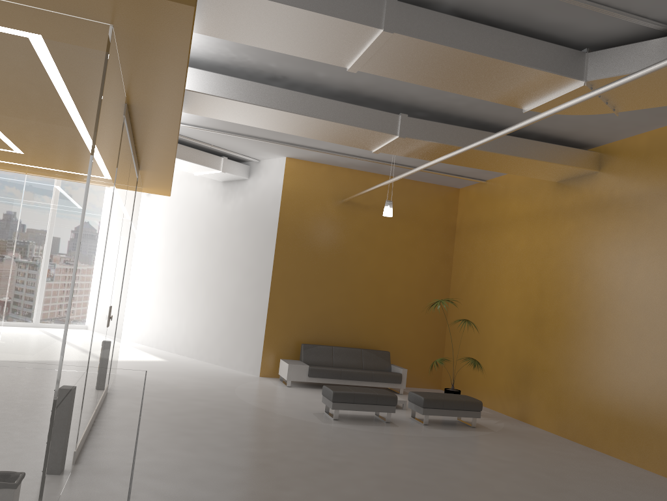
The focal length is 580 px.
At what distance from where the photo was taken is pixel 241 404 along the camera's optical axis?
8574 mm

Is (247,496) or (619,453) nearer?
(247,496)

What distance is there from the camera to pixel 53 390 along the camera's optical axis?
350cm

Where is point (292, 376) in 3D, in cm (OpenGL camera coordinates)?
(-75, -232, -1071)

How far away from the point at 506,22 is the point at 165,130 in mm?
3628

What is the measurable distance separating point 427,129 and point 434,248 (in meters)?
5.14

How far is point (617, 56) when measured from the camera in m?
5.52

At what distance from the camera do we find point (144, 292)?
49.5 ft

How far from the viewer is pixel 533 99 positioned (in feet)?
20.7

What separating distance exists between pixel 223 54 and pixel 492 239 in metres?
6.70

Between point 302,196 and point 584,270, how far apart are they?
5.66 m

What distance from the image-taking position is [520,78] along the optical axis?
581 cm

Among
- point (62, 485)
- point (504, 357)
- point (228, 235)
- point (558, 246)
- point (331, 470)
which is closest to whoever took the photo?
point (62, 485)

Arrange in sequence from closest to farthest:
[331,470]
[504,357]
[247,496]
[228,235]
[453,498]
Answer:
[247,496]
[453,498]
[331,470]
[504,357]
[228,235]

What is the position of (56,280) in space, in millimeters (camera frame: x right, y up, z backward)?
(-1698, -186, -3539)

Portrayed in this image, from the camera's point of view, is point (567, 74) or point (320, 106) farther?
point (320, 106)

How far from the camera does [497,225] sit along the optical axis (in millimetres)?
11392

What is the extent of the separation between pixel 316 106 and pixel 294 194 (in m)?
4.46

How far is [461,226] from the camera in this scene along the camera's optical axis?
41.9 ft

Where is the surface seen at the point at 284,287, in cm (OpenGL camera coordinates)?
(-100, -75, -1180)

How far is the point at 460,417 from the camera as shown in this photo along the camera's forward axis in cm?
928

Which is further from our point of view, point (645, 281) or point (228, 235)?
point (228, 235)

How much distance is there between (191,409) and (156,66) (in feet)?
16.4
